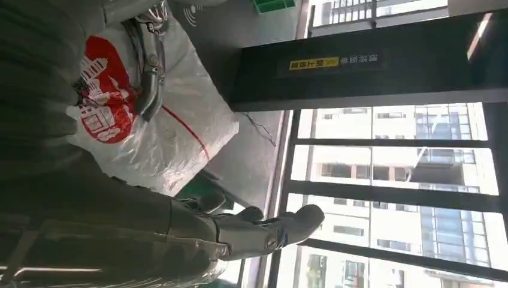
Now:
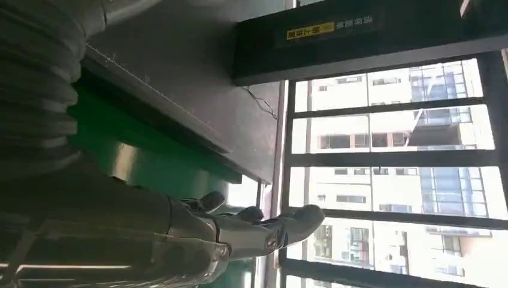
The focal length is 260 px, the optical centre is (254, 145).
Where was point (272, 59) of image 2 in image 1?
[273, 88]
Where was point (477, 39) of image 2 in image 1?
[483, 89]
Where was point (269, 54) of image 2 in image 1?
[271, 83]
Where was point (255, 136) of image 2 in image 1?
[251, 163]
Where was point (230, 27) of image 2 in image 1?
[231, 52]
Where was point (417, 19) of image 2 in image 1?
[423, 63]
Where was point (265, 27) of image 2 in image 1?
[269, 56]
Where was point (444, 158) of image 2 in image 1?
[446, 198]
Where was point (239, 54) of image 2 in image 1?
[241, 80]
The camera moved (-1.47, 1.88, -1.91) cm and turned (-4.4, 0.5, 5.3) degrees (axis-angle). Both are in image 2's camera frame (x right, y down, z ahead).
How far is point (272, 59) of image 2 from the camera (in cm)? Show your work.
Match in image 1: (273, 88)
Lens distortion: small
Corrected for the turn = (273, 88) rotated by (4.4, -0.5, -5.3) degrees = (265, 65)
Shift in x = 265 - 272 = -7 px, too small to triangulate
Depth ~ 50.8 cm
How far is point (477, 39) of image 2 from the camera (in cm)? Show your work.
Match in image 1: (483, 89)
Lens distortion: small
Corrected for the turn = (483, 89) rotated by (4.4, -0.5, -5.3) degrees = (477, 47)
Shift in y = 47 - 39 = 8 px, too small to triangulate
Depth ~ 37.3 cm
